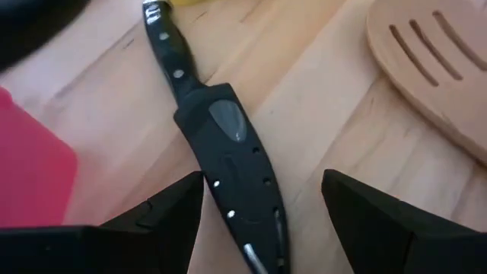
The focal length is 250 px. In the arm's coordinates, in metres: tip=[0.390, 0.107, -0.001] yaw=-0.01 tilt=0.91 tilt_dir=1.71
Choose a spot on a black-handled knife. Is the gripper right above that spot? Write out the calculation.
Black-handled knife: at (227, 164)
Where the gripper would land: (267, 182)
Error right in the image ≈ -0.017 m
Error up in the image ≈ 0.007 m
Image right, in the arm's axes = (cos(yaw), sin(yaw)) = (cos(-0.01), sin(-0.01)) = (1.000, -0.010)
Image up, in the arm's axes = (-sin(yaw), cos(yaw)) = (0.010, 1.000)
Move = error right × image right + error up × image up = -0.017 × (1.000, -0.010) + 0.007 × (0.010, 1.000) = (-0.017, 0.007) m
New position = tip + move = (0.390, 0.107) + (-0.017, 0.007) = (0.373, 0.114) m
Distance to move = √((-0.017)² + 0.007²) = 0.018 m
Lined up (within 0.02 m)? 0.018 < 0.02, so yes
